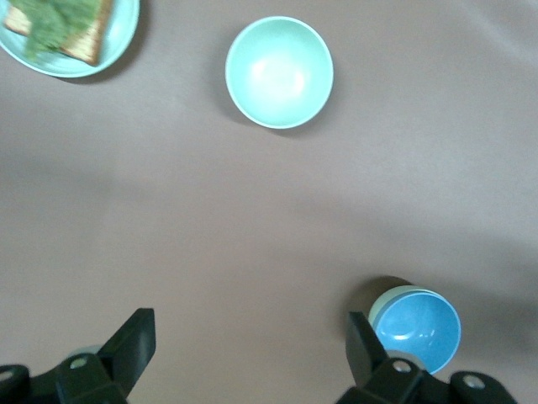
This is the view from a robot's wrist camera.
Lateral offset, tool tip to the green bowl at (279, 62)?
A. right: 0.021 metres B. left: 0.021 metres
A.
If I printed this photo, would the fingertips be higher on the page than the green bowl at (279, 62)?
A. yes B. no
B.
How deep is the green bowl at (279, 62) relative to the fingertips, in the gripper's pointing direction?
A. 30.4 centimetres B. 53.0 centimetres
A.
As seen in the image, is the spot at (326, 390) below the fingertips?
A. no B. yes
B.
